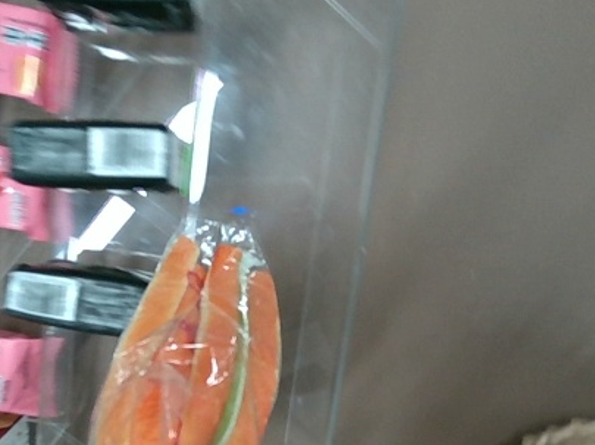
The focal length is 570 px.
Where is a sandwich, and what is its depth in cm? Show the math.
Pixel: (191, 395)
Opposite edges: (114, 353), (270, 410)
Apparent size = sqrt((270 - 114)**2 + (410 - 353)**2) = 166 px
Real size ~ 4.4 cm
Depth = focal length * real size / apparent size = 570 * 4.4 / 166 = 15.1 cm
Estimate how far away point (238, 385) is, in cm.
14.2
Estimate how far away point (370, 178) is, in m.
0.377
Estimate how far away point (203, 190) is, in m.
0.388
